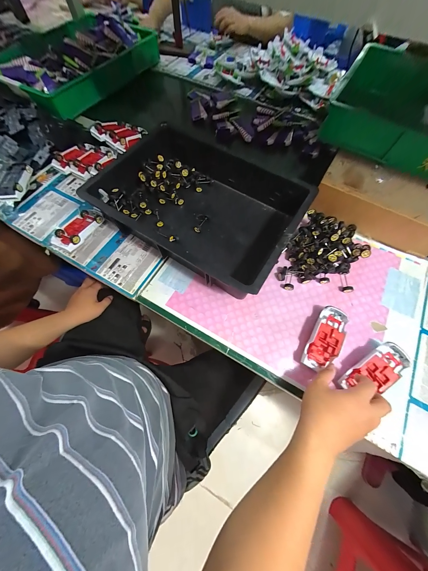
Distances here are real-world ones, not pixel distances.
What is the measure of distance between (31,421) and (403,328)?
62.4 centimetres

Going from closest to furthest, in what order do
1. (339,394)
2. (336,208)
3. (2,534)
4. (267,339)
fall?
(2,534)
(339,394)
(267,339)
(336,208)

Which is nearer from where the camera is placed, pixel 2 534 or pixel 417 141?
pixel 2 534

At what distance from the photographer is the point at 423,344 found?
404 mm

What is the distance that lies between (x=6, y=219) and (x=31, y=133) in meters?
0.282

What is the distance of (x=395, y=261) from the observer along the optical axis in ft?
1.570

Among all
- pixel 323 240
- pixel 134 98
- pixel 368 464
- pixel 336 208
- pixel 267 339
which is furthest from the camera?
pixel 368 464

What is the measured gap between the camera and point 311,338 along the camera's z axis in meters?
0.386

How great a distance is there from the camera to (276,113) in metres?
0.713

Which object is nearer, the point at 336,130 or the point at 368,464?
the point at 336,130

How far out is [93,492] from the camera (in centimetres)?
17.2

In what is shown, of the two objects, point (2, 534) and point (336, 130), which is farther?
point (336, 130)

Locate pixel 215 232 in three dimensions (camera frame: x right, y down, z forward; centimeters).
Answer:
(0.4, -13.3, 50.5)

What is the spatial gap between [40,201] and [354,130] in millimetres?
853

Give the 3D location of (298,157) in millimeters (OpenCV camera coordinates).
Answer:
(284, -430, 675)

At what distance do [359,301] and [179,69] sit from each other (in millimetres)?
1150

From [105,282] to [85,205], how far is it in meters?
0.235

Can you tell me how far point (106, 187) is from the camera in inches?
18.73

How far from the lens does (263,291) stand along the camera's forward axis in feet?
1.495

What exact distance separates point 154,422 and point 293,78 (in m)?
1.132

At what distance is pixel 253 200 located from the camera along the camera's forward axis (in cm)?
54.4

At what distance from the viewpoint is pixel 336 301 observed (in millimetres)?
446

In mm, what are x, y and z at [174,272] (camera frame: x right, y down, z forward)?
(-93, -31, 469)
